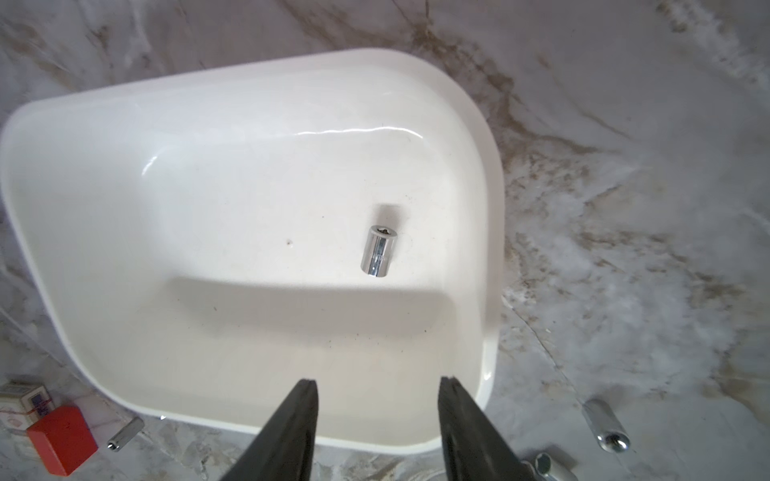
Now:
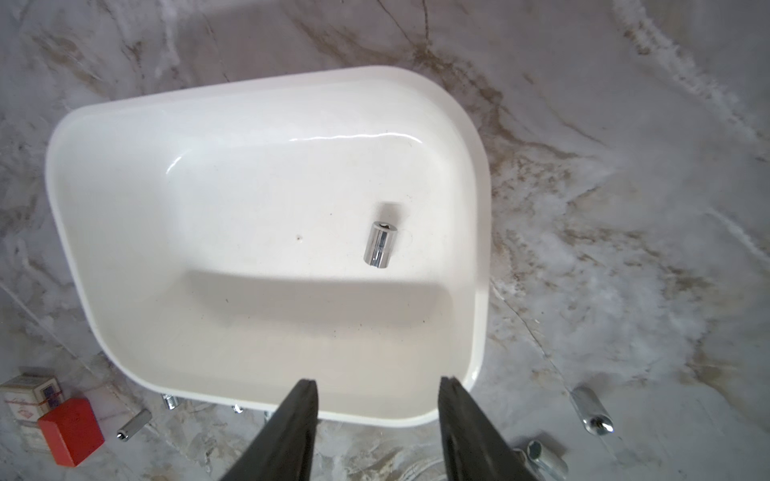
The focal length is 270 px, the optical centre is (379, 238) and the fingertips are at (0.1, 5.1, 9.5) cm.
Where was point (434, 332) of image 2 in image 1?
[437, 342]
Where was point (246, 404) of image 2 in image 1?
[234, 427]
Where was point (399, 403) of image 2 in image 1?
[401, 427]
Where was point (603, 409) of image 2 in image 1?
[618, 424]
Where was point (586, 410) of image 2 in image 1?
[600, 425]
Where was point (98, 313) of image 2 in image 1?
[70, 330]
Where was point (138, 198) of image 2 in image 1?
[111, 201]
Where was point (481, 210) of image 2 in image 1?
[492, 211]
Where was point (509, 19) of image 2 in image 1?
out of view
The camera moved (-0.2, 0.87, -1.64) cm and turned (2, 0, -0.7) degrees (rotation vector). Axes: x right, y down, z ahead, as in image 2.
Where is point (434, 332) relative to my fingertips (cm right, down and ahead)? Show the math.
In image 1: (437, 342)
Lens distortion: small
With the camera's turn undone = (437, 342) rotated by (-2, 0, 0.7) degrees = (436, 354)
Disparity in y = 354 - 332 = 22 px
Pixels from centre = 354 - 238 = 116 px
Depth = (focal length * move down - pixels from centre * move ahead) / disparity = (270 * 0.87 - 116 * (-1.64)) / 22 = (234.9 - (-190.24)) / 22 = 425.14 / 22 = 19.3 cm
Right of the camera: about 4.0 cm
Down from the camera: about 6.2 cm
Offset = (right, down, depth) - fingertips = (4.0, 6.2, 19.3) - (0.1, 5.1, 9.5) = (3.9, 1.1, 9.8) cm
Between the fingers? no
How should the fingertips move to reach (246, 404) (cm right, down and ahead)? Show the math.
In image 1: (234, 427)
Lens distortion: small
With the camera's turn undone = (234, 427) rotated by (-2, 0, 0.7) degrees = (228, 440)
Disparity in y = 440 - 404 = 36 px
Pixels from centre = 440 - 238 = 202 px
Depth = (focal length * move down - pixels from centre * move ahead) / disparity = (270 * 0.87 - 202 * (-1.64)) / 36 = (234.9 - (-331.28)) / 36 = 566.18 / 36 = 15.7 cm
Right of the camera: about -7.8 cm
Down from the camera: about 9.0 cm
Offset = (right, down, depth) - fingertips = (-7.8, 9.0, 15.7) - (0.1, 5.1, 9.5) = (-7.9, 3.9, 6.2) cm
Between the fingers? no
